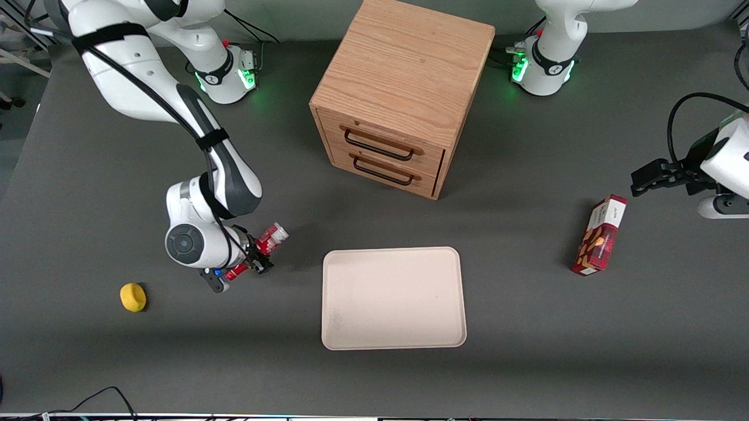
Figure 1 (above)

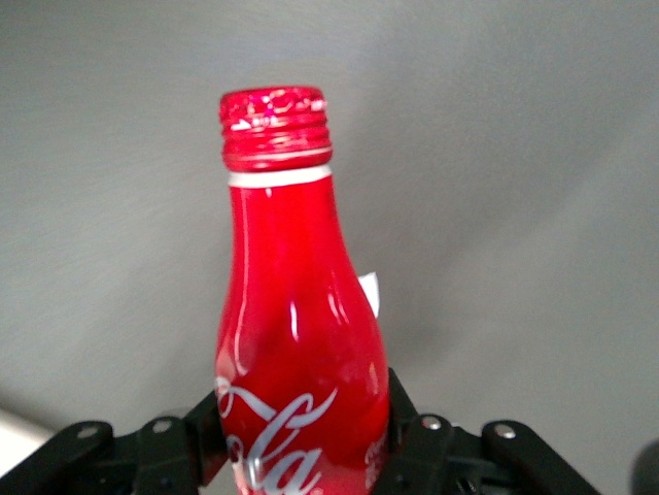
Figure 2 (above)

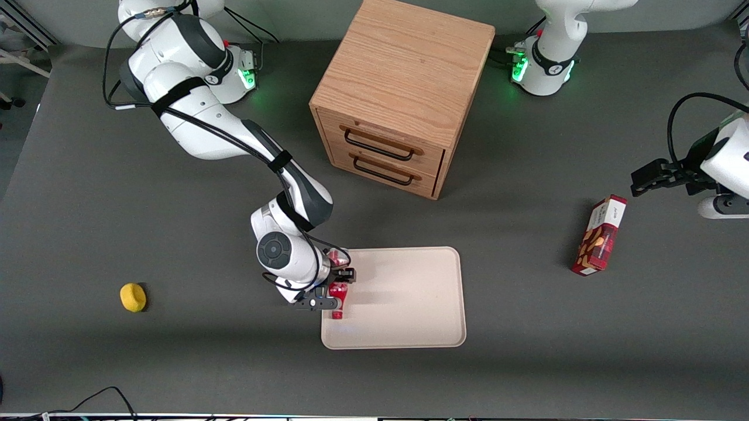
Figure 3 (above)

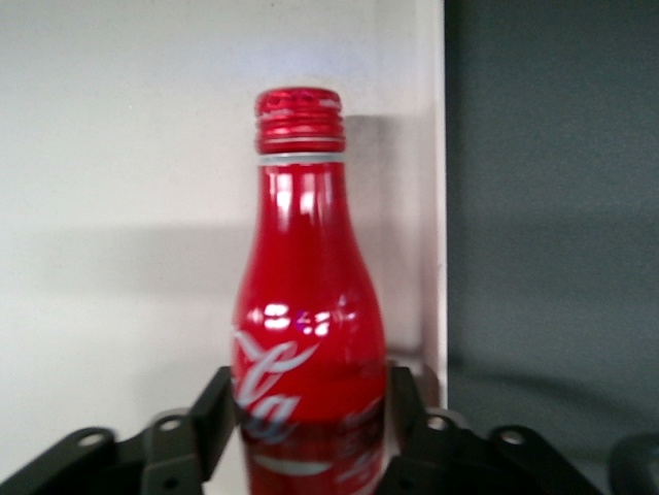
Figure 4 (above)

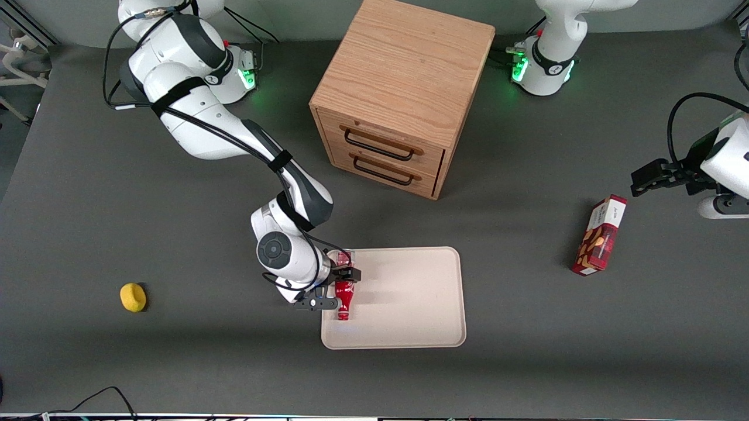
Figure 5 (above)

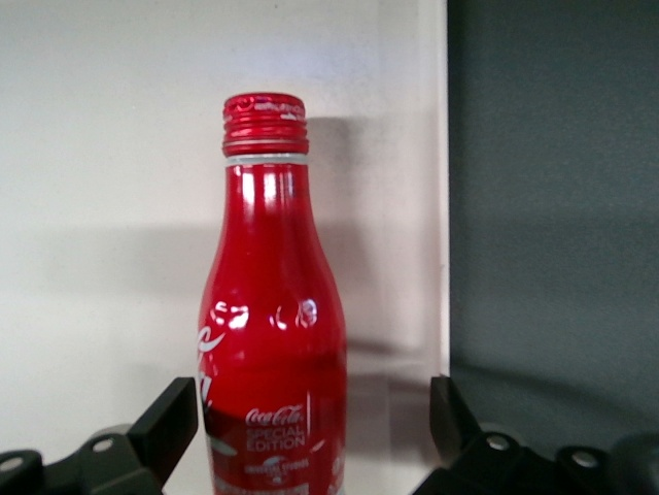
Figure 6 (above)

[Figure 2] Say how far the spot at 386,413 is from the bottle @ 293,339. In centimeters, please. 3.8 cm
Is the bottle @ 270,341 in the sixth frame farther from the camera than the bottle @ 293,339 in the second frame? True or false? True
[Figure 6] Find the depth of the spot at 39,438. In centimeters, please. 21.9 cm
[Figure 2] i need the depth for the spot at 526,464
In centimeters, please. 8.6 cm
